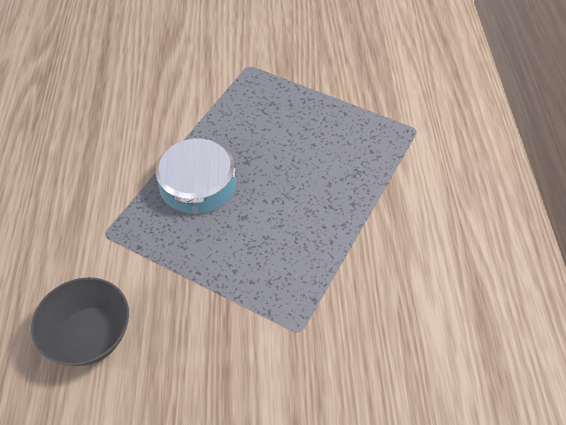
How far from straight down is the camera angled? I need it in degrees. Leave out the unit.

36

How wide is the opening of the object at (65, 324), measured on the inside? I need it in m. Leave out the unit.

0.084

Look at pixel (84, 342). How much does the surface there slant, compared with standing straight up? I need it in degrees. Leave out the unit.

90

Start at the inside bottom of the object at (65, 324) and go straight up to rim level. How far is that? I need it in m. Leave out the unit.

0.032

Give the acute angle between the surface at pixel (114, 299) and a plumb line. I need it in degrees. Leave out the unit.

23

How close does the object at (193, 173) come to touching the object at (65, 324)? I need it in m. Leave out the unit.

0.117

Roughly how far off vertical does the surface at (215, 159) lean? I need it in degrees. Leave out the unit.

90

